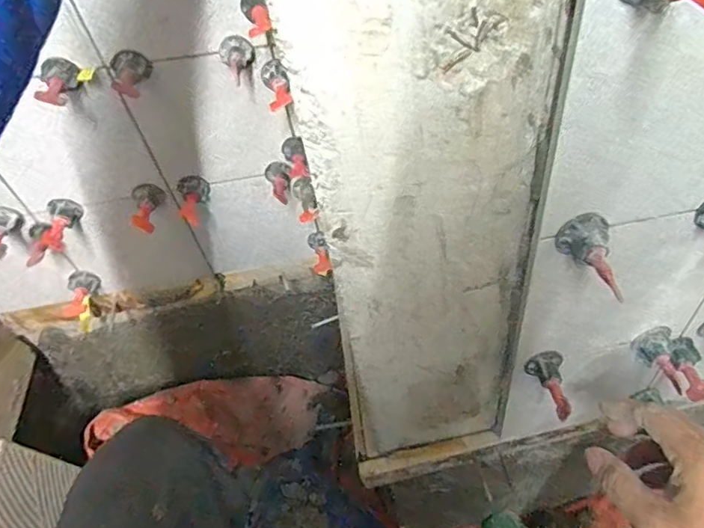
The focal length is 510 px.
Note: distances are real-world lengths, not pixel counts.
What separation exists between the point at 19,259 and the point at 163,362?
1.068 ft

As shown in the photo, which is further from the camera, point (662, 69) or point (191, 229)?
point (191, 229)

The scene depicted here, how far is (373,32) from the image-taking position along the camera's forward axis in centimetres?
21.0

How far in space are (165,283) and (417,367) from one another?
0.445 m

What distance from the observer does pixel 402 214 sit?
11.32 inches

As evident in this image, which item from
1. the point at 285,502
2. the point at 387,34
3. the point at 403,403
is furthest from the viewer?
the point at 285,502

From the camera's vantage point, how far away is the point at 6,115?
0.286 meters

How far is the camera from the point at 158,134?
56.3cm

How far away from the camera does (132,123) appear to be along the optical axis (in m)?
0.549

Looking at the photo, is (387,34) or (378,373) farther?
(378,373)

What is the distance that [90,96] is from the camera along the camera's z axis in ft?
1.714

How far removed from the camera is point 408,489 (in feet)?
2.761

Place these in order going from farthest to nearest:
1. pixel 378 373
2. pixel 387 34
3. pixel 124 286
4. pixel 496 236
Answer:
pixel 124 286, pixel 378 373, pixel 496 236, pixel 387 34

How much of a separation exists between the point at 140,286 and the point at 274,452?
0.401 metres

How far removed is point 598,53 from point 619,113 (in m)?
0.039

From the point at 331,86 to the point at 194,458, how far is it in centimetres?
43.1

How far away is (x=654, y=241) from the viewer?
1.016 ft

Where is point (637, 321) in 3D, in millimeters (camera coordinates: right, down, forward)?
(229, 47, 384)

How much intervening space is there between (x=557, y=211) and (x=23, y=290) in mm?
690

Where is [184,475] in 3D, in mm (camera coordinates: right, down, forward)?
(-159, 205, 523)

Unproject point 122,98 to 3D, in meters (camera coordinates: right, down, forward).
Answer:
(-0.221, -0.163, 0.529)

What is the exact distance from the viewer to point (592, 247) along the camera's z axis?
10.85 inches

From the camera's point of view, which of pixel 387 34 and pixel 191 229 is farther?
pixel 191 229
